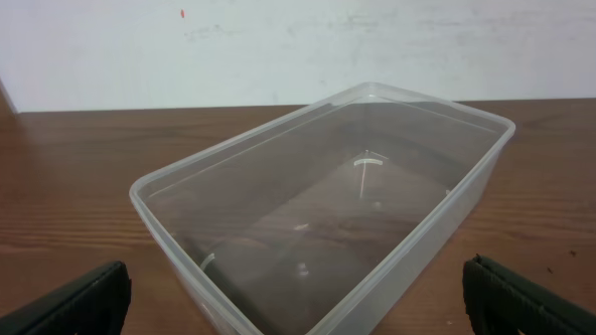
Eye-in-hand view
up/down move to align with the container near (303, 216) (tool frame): Down by 6 inches.
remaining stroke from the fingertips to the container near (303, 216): 9 inches.
